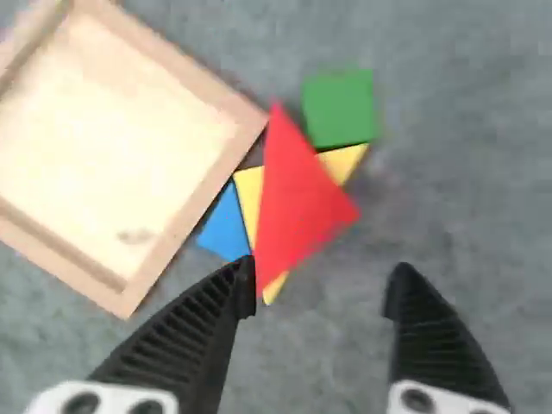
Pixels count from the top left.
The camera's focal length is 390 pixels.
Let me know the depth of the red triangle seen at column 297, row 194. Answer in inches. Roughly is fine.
Roughly 8 in.
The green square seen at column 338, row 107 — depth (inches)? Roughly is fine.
That's 8 in.
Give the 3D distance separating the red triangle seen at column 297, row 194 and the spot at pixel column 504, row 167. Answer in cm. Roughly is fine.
12 cm
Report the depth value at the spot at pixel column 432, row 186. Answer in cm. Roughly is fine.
Approximately 22 cm.
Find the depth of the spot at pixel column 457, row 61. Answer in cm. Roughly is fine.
Around 23 cm.
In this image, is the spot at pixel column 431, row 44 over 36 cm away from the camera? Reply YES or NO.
NO.
